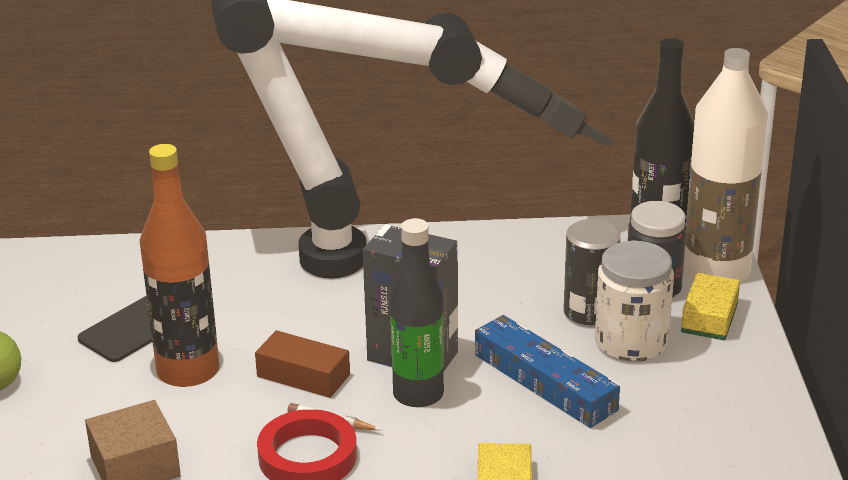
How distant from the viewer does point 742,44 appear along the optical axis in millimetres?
4115

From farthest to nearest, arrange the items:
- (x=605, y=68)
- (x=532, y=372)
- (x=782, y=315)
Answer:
1. (x=605, y=68)
2. (x=782, y=315)
3. (x=532, y=372)

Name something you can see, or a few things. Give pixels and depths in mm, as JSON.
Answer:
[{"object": "sponge", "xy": [710, 306], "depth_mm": 2021}, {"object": "bottle", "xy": [664, 136], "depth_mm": 2068}]

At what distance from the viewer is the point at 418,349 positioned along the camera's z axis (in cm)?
187.7

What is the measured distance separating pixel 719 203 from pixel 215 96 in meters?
2.080

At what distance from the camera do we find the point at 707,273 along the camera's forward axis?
6.937 feet

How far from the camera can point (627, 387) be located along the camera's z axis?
6.390ft

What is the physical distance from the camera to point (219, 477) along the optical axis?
182.3 centimetres

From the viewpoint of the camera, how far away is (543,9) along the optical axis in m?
4.307

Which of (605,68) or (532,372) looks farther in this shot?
(605,68)

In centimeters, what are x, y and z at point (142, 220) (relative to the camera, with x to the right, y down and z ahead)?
(-59.0, -4.1, 345.8)

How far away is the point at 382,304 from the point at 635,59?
2247mm

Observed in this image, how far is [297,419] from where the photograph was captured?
186.9 centimetres

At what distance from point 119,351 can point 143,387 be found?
0.237 feet

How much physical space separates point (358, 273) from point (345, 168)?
0.457 ft

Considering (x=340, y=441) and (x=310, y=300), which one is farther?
(x=310, y=300)

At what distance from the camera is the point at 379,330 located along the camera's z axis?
6.449 feet

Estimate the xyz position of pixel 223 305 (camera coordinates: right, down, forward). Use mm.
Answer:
(-255, 83, 2104)
